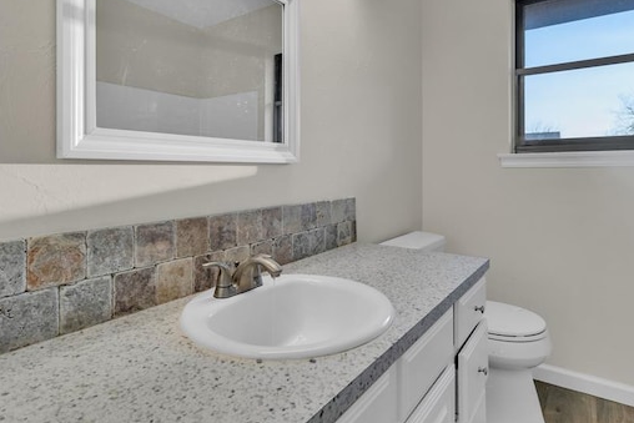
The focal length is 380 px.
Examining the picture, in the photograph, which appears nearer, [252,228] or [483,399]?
[252,228]

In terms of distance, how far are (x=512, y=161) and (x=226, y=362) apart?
1913mm

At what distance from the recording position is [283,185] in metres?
1.28

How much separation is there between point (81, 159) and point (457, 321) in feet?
3.38

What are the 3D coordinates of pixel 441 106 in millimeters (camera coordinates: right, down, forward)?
(751, -637, 2241)

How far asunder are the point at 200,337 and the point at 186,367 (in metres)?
0.07

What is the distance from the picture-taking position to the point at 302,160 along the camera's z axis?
1359mm

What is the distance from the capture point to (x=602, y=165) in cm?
181

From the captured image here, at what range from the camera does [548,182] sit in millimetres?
1951

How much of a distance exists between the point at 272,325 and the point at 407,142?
1473mm

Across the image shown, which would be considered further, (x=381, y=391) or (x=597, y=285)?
(x=597, y=285)

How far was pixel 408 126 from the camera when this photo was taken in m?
2.14

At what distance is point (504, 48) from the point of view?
6.60 feet

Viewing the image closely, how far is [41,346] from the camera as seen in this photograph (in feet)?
2.24

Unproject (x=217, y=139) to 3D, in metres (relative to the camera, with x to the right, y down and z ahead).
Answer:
(-0.27, -0.20, 1.03)

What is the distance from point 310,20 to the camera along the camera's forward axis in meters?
1.36

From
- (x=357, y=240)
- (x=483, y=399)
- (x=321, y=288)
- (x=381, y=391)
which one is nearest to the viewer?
(x=381, y=391)

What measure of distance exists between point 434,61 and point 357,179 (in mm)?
1083

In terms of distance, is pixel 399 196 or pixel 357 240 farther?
pixel 399 196

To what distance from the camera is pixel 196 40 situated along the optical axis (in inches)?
37.4

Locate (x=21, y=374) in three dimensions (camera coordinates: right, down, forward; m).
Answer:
(-0.45, 0.25, 0.59)

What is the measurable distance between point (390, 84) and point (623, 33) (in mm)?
1155

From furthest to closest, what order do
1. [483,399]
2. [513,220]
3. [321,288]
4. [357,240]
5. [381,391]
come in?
[513,220], [357,240], [483,399], [321,288], [381,391]
